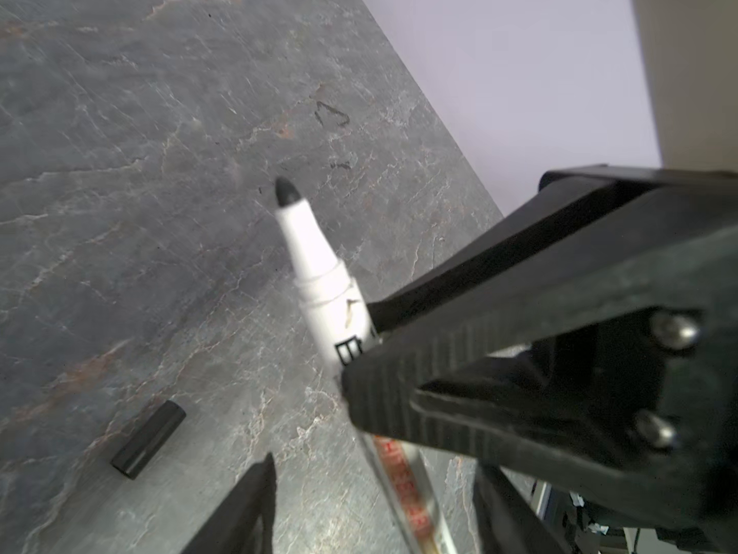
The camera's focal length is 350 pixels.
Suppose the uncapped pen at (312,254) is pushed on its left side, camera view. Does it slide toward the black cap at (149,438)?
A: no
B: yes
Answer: A
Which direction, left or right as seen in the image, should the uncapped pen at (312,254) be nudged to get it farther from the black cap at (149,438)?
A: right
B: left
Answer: A
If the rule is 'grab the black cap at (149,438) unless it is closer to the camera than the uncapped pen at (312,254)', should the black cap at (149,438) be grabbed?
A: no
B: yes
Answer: B
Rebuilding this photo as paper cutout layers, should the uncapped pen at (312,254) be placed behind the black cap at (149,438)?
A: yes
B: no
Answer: B
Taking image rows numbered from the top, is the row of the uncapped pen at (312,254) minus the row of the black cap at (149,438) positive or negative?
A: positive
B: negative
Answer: B
